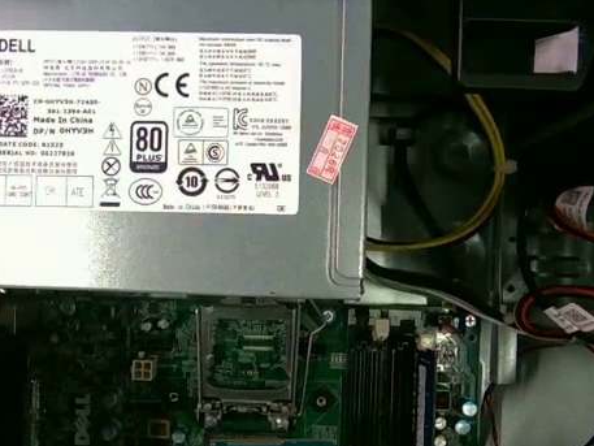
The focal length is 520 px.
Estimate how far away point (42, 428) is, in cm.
26.3
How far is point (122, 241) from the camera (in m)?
0.121
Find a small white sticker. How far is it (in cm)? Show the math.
Pixel: (572, 203)
Edges: (570, 223), (577, 187)
Size in the image = sqrt((577 - 570)^2 + (223 - 187)^2) = 37 px
True size: about 1.4 cm
Distance = focal length * true size / size in the image = 520 * 1.4 / 37 = 19.7 cm
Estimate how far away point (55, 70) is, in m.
0.121
